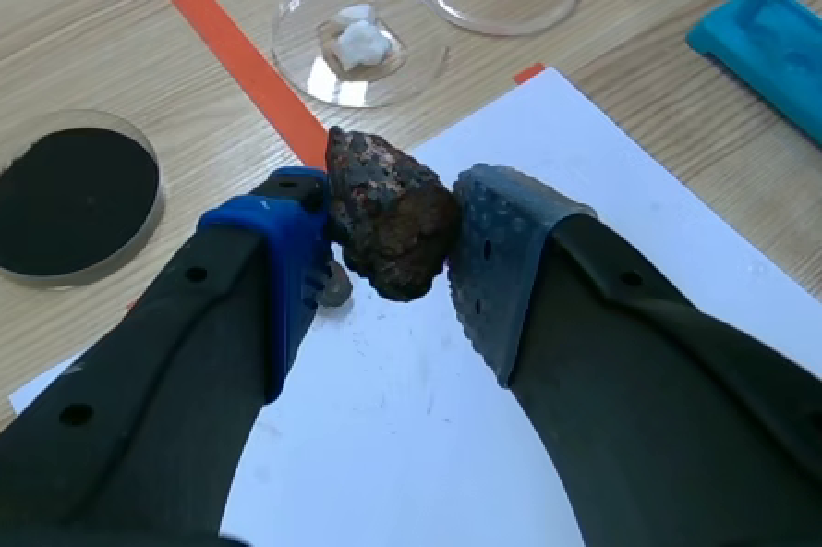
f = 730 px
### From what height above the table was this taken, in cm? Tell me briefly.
It's 28.4 cm up.

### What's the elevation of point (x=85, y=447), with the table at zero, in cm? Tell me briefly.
Its height is 21.0 cm.

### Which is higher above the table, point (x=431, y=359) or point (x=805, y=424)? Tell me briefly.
Point (x=805, y=424) is higher.

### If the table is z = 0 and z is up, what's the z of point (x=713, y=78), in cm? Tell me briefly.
Its height is 0.0 cm.

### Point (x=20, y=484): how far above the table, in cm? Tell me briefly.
It's 21.2 cm up.

